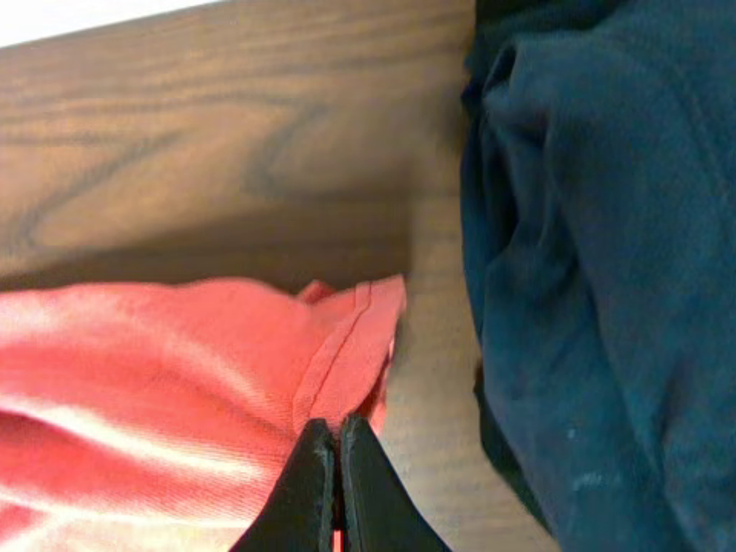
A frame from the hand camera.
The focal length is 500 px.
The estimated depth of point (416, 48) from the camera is 24 centimeters.
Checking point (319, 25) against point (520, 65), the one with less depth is point (520, 65).
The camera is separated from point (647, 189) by 12 centimeters.
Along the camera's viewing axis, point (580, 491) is 15 centimeters out.
